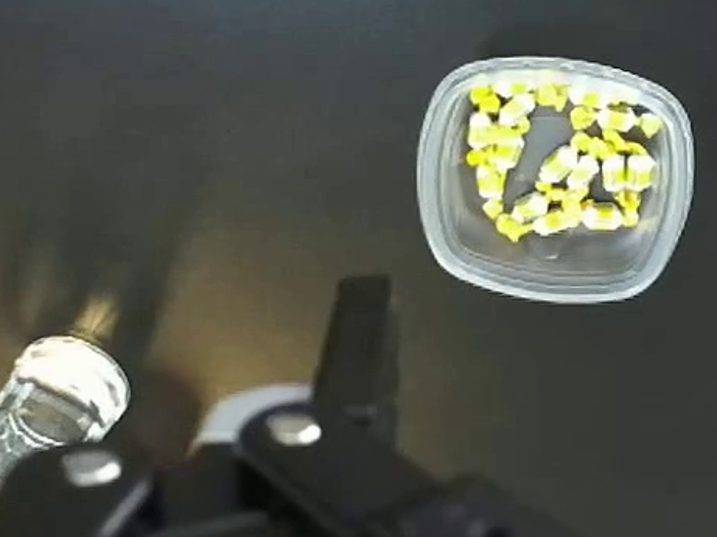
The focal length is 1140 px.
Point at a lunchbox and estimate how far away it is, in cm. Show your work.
Location: (554, 284)
Endpoints: (415, 170), (693, 191)
Span in pixels = sqrt((693 - 415)**2 + (191 - 170)**2) = 279 px
True span ~ 17.8 cm
Distance = focal length * true span / span in pixels = 1140 * 17.8 / 279 = 72.7 cm
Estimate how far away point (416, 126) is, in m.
0.78
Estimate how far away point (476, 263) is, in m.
0.79
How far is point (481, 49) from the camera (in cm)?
74.0
